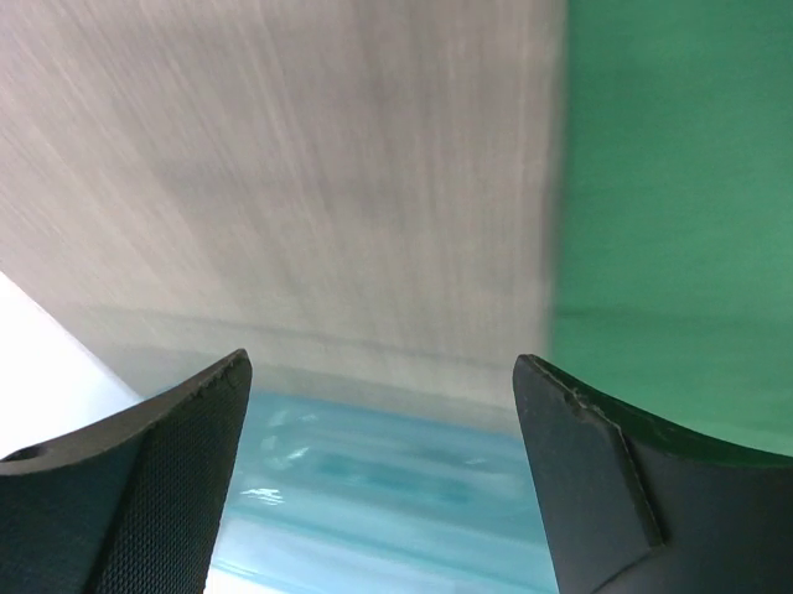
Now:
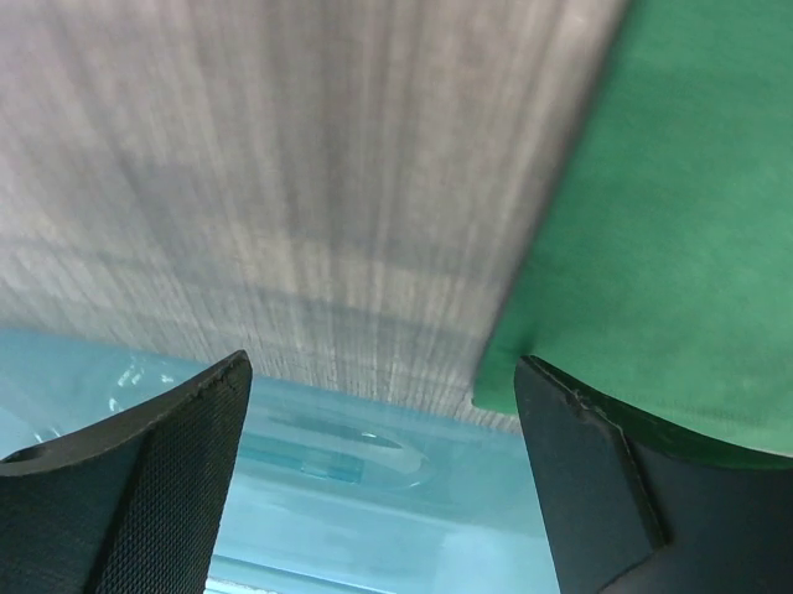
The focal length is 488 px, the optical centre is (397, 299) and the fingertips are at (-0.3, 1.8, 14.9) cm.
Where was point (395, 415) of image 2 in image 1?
[493, 441]
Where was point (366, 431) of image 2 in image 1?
[471, 458]
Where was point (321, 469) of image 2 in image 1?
[434, 496]
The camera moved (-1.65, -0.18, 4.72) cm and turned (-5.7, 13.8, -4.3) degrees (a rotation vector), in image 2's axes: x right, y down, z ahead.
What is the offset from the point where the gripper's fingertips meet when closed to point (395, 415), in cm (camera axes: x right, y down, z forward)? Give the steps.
Same point in image 1: (493, 441)
Lens distortion: small
Corrected for the turn = (493, 441) rotated by (5.7, -13.8, 4.3) degrees = (365, 390)
Shift in x = 365 - 395 = -30 px
Pixels from centre = 365 - 397 = -32 px
Depth = (focal length · move right - pixels from centre · move ahead) / shift = (488 · (-1.65) - (-32) · 4.72) / (-30) = (-805.2 - (-151.04)) / (-30) = -654.16 / (-30) = 21.8 cm
Right of the camera = (x - centre x) · depth / focal length = (395 - 397) · 21.8 / 488 = -0.1 cm
Down from the camera = (y - centre y) · depth / focal length = (415 - 299) · 21.8 / 488 = 5.2 cm
Offset = (right, down, depth) - fingertips = (-0.1, 5.2, 21.8) - (-0.3, 1.8, 14.9) = (0.2, 3.4, 6.9) cm
If I closed now, would that point be between the fingertips? no
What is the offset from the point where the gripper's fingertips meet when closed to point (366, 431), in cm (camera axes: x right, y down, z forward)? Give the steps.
Same point in image 1: (471, 458)
Lens distortion: small
Corrected for the turn = (471, 458) rotated by (5.7, -13.8, 4.3) degrees = (342, 406)
Shift in y = 406 - 431 = -25 px
Pixels from centre = 406 - 299 = 107 px
Depth = (focal length · move down - pixels from centre · move ahead) / shift = (488 · (-0.18) - 107 · 4.72) / (-25) = (-87.84 - 505.04) / (-25) = -592.88 / (-25) = 23.7 cm
Right of the camera = (x - centre x) · depth / focal length = (366 - 397) · 23.7 / 488 = -1.5 cm
Down from the camera = (y - centre y) · depth / focal length = (431 - 299) · 23.7 / 488 = 6.4 cm
Offset = (right, down, depth) - fingertips = (-1.5, 6.4, 23.7) - (-0.3, 1.8, 14.9) = (-1.2, 4.6, 8.8) cm
If I closed now, would that point be between the fingertips? no
